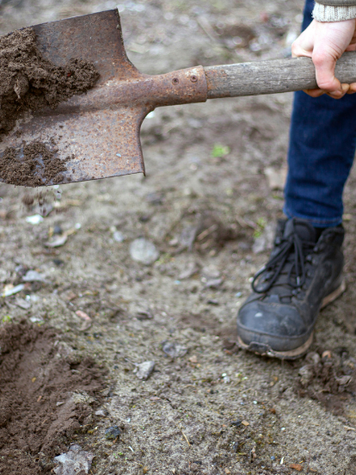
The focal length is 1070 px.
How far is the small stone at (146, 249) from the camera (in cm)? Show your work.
Opposite edges: (129, 252), (159, 252)
Physical size ≈ 4.4 cm
Size in the image = 159 − 129 = 30 px
Depth = focal length × physical size ÷ size in the image = 1070 × 4.4 ÷ 30 = 156.9 cm
